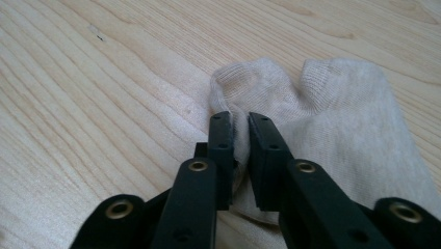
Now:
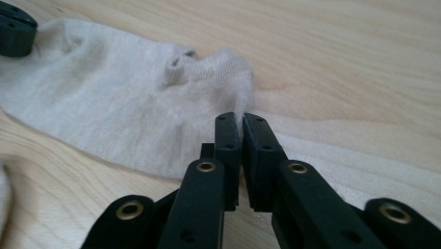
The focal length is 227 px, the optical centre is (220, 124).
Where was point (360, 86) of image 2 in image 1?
out of view
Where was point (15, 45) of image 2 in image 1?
moved
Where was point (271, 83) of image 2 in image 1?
hidden
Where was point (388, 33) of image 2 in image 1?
out of view
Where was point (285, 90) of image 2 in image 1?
hidden
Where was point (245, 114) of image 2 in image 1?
on the gripper
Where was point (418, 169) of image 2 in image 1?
out of view
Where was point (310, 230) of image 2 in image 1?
on the gripper
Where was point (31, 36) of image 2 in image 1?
moved
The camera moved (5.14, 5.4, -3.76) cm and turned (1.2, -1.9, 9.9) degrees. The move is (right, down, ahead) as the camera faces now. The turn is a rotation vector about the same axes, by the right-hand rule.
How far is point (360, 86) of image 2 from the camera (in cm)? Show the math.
Same point in image 1: out of view, so can't triangulate
Estimated depth ≈ 13.6 cm
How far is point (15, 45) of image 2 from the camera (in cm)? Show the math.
Same point in image 1: it moved, so can't triangulate
Estimated depth ≈ 13.8 cm
